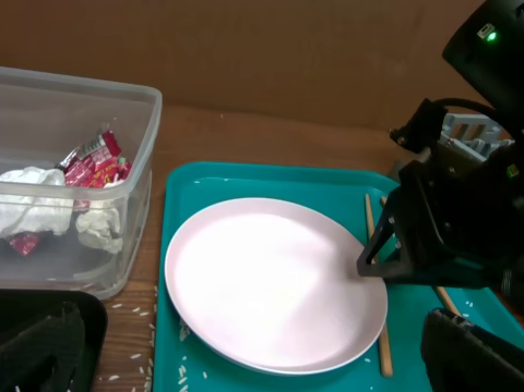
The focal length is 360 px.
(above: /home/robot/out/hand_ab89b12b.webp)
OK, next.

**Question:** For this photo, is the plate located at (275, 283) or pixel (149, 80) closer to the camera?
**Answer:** The plate located at (275, 283).

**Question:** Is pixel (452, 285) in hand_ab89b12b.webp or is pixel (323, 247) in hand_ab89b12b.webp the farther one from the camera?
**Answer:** Pixel (323, 247) in hand_ab89b12b.webp.

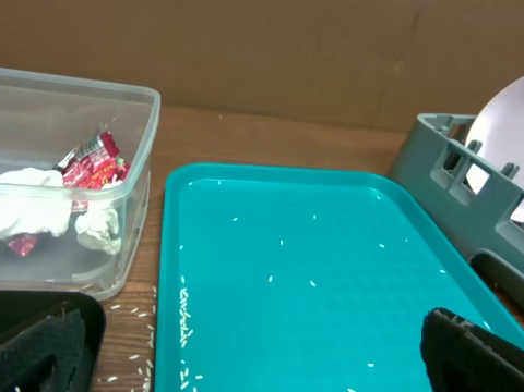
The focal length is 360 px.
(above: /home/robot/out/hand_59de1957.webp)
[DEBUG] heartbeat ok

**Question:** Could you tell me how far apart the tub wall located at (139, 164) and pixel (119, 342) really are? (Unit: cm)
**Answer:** 12.7 centimetres.

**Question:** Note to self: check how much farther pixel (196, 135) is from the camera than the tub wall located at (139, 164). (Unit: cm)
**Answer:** 27.0 centimetres.

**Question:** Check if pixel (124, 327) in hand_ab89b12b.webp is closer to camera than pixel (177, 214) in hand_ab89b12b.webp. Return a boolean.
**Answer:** True

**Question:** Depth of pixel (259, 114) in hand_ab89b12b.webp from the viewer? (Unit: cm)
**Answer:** 61.6 centimetres.

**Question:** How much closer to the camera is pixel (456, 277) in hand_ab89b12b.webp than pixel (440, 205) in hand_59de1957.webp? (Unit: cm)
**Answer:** 19.9 centimetres.

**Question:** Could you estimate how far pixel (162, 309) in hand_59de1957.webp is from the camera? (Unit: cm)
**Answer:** 26.1 centimetres.

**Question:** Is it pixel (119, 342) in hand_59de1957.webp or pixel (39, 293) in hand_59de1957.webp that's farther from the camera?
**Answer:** Pixel (119, 342) in hand_59de1957.webp.

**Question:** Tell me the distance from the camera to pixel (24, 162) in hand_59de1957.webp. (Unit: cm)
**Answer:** 37.7 centimetres.

